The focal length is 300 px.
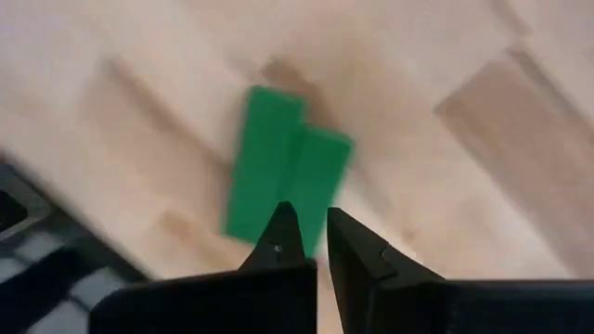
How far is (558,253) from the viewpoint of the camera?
0.144 m

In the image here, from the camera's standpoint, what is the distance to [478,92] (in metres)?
0.123

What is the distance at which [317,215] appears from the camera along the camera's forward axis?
13.8 cm

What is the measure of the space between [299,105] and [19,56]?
0.143 m

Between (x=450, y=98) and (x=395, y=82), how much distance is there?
0.024 m

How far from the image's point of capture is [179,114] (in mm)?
145

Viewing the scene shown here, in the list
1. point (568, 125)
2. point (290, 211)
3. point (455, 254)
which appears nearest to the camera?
point (290, 211)

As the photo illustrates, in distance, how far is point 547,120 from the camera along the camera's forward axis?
123mm

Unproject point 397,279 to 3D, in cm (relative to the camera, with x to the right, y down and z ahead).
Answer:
(1.9, 2.3, 6.1)

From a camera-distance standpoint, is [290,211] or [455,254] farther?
[455,254]

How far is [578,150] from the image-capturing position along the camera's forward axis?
0.413ft

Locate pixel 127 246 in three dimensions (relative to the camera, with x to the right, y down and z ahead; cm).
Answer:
(-10.6, 4.8, 18.1)

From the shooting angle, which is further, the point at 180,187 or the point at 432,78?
the point at 180,187

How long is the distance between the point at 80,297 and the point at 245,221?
5.31 inches

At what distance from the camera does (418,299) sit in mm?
44

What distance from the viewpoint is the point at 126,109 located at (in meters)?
0.148

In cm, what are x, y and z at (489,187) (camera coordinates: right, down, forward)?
(8.5, 0.9, 13.7)

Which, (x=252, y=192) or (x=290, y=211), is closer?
(x=290, y=211)

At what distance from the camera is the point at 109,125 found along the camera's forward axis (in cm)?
15.3

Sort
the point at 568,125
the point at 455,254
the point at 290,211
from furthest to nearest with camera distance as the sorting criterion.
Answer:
the point at 455,254 → the point at 568,125 → the point at 290,211

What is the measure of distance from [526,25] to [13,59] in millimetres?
230

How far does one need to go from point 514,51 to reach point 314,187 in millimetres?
96

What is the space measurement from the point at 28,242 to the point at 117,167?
2.47 inches
